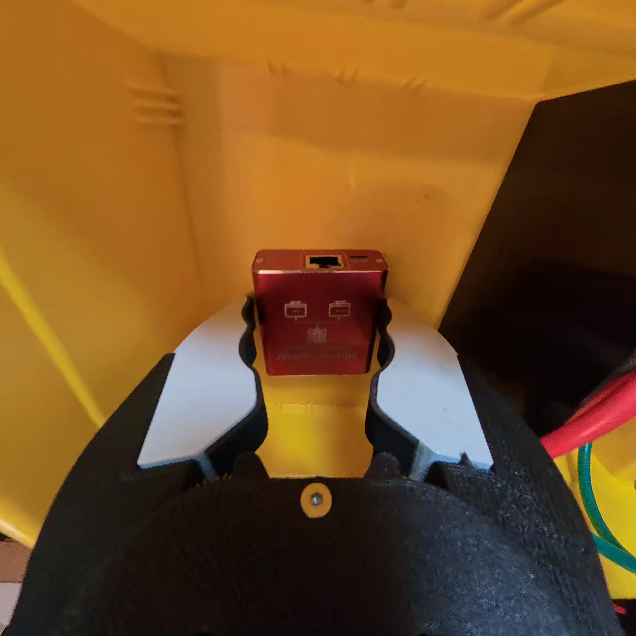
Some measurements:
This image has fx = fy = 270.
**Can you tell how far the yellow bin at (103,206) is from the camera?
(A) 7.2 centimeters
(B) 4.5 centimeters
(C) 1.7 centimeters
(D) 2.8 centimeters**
A

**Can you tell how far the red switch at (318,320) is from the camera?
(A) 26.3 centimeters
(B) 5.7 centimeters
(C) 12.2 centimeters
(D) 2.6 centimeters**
C

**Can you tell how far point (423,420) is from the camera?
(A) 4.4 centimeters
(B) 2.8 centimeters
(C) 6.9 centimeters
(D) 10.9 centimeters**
C

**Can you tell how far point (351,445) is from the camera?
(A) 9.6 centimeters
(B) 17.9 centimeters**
B

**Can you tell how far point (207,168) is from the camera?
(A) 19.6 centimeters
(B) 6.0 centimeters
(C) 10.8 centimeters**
C

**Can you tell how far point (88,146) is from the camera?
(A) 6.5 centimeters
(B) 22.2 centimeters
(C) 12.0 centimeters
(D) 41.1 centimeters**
A

